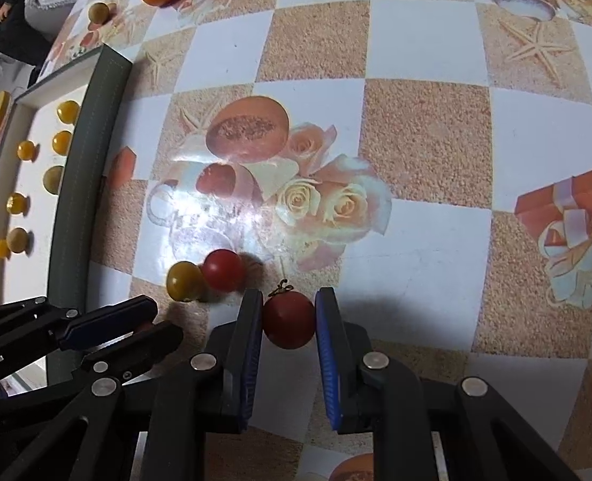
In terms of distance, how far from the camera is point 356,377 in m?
0.078

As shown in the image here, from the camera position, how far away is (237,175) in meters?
0.175

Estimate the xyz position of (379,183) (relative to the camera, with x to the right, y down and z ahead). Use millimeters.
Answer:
(39, -26, 148)

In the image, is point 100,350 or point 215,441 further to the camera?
point 215,441

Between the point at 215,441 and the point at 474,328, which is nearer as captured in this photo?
the point at 474,328

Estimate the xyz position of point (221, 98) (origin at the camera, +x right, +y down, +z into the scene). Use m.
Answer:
(-0.046, -0.088, 0.186)

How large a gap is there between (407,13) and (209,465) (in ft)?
0.960

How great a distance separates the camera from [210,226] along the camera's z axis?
17.7 centimetres

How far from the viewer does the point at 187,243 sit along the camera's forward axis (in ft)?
0.597

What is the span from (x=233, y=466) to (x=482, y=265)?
0.170 m

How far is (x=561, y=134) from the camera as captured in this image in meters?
0.117

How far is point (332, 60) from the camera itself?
0.163 m

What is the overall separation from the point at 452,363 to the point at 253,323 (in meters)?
0.092

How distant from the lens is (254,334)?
0.096 meters

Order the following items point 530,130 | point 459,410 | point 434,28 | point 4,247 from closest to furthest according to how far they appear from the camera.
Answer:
point 459,410, point 530,130, point 434,28, point 4,247

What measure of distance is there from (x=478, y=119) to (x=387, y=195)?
6.1 centimetres

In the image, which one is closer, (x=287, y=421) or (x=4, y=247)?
(x=287, y=421)

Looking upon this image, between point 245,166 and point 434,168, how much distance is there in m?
0.098

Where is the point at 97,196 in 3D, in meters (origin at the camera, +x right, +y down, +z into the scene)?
(-0.152, -0.031, 0.217)

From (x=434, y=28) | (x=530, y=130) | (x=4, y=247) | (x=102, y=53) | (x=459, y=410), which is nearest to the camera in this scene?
(x=459, y=410)

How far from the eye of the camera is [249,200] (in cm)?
17.1

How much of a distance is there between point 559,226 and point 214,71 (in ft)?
0.717

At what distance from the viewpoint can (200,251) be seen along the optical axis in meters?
0.178
